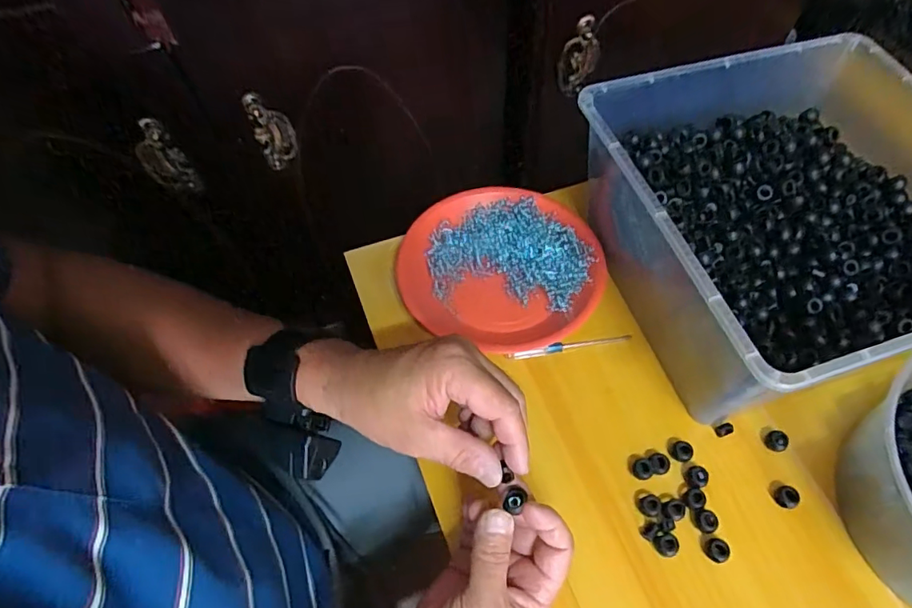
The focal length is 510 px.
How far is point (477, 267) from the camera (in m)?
0.496
